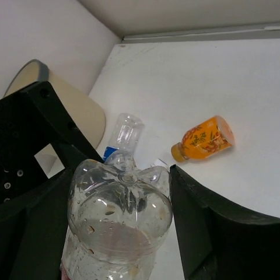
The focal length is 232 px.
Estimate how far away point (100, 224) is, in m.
0.125
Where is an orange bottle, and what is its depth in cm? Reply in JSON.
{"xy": [203, 139], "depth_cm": 41.4}
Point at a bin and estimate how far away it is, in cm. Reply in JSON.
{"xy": [68, 102], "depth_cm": 60.7}
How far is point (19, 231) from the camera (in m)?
0.075
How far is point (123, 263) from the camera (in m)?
0.138
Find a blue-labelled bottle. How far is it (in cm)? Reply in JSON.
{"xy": [122, 137], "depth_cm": 59.3}
